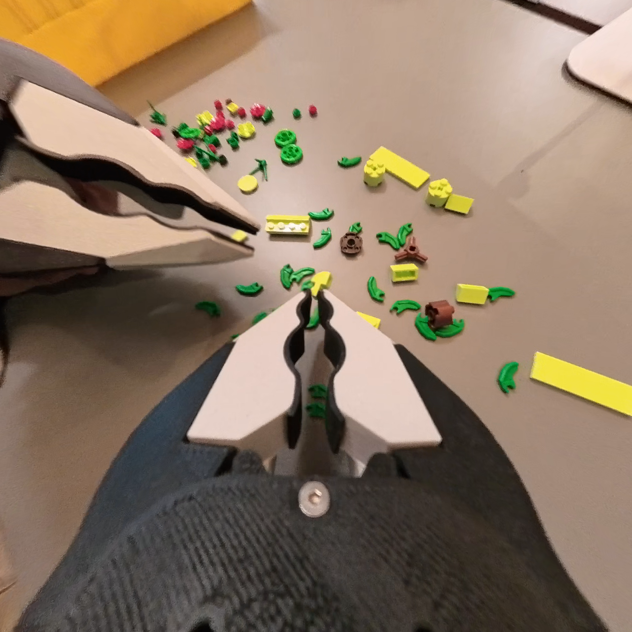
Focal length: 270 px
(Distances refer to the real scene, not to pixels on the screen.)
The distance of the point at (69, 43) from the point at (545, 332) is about 47 cm.
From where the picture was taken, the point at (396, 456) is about 6 cm away.
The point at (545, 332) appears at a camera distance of 16 cm.
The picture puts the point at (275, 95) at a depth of 26 cm.
